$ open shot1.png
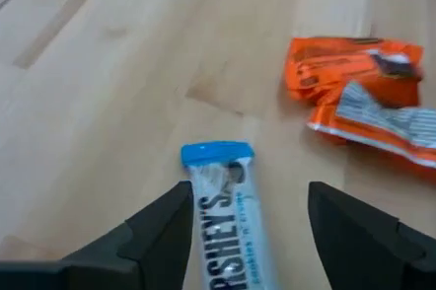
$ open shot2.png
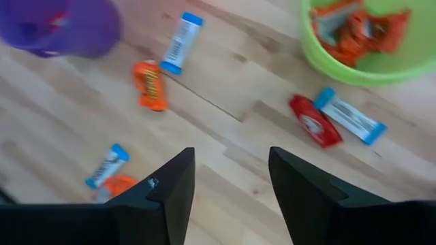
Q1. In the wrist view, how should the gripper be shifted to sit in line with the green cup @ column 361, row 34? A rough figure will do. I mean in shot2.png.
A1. Right by 6 inches, up by 2 inches.

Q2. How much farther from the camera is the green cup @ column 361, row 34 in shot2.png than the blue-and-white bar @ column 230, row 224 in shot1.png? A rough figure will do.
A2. 5 inches.

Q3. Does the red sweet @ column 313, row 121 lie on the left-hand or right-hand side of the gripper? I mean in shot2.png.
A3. Right.

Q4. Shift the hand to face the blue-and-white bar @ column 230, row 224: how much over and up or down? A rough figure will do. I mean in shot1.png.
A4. Left by 0 inches, down by 1 inch.

